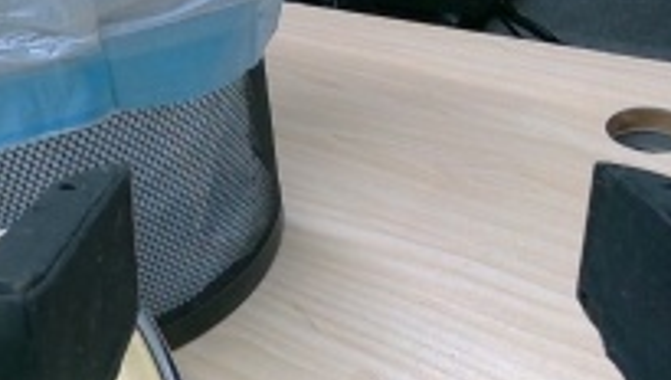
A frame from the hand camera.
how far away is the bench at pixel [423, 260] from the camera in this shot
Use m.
About 0.36 meters
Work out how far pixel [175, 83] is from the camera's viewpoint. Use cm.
About 25 centimeters
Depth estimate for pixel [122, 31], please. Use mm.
About 228 millimeters
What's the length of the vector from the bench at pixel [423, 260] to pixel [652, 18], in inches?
About 70 inches
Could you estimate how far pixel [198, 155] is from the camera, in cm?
About 31 centimeters
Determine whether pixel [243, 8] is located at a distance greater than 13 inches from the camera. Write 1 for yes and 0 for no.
0
